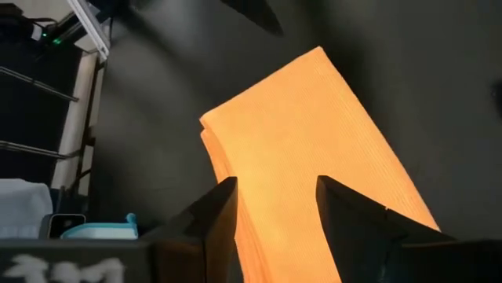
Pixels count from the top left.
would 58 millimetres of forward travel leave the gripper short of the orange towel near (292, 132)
Yes
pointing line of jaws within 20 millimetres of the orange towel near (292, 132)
No
